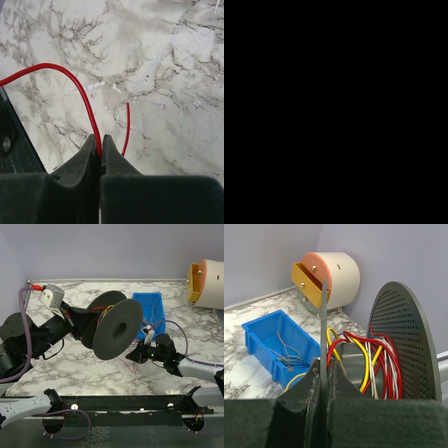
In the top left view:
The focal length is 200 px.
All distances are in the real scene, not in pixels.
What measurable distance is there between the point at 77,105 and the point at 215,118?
0.18 meters

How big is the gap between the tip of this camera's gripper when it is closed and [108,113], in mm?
101

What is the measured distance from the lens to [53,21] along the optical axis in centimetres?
35.7

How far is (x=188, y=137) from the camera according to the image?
18.3 centimetres

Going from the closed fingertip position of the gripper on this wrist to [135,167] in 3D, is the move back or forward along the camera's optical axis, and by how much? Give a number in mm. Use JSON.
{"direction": "forward", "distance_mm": 65}

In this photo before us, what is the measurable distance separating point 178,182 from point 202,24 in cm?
19.4

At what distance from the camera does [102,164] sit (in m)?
0.09

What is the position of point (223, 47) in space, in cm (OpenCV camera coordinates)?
(9.6, -5.5, 17.3)

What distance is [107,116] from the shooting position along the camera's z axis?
0.814ft

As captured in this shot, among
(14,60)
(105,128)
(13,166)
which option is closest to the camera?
(105,128)

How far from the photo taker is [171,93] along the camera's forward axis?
0.20m

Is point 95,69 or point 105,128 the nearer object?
point 105,128

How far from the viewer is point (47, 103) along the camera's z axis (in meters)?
0.34

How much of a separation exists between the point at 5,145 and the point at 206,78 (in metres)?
0.39

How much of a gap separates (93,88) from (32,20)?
9.85 inches

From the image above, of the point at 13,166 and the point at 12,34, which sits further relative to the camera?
the point at 12,34

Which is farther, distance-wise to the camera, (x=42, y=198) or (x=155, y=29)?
(x=155, y=29)

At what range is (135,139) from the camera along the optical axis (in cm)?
21.9

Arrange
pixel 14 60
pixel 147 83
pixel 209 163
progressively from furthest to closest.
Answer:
pixel 14 60
pixel 147 83
pixel 209 163

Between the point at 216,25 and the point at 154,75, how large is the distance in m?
0.07

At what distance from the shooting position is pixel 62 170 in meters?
0.08

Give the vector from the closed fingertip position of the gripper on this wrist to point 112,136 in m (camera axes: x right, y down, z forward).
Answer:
(0.008, 0.009, 0.090)

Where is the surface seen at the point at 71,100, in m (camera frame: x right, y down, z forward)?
(-0.060, -0.017, 0.298)

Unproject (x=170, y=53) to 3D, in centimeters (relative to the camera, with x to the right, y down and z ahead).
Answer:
(5.9, -5.9, 20.4)

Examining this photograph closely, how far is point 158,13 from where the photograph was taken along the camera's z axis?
21.9 cm

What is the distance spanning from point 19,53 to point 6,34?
112mm

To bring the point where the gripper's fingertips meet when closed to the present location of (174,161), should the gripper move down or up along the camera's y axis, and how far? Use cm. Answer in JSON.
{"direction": "down", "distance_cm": 2.7}
